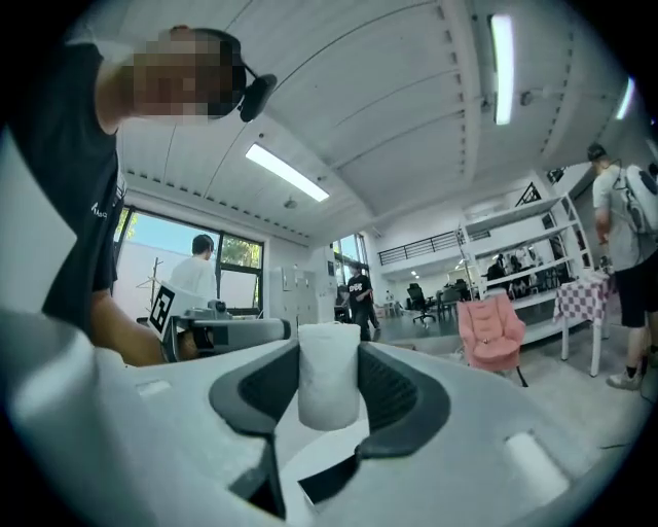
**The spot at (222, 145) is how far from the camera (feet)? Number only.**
4.7

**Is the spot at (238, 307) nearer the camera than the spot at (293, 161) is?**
No

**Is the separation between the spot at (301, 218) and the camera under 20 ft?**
Yes

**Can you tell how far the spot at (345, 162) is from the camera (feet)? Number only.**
6.3

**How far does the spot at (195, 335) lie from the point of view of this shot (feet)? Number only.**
0.5

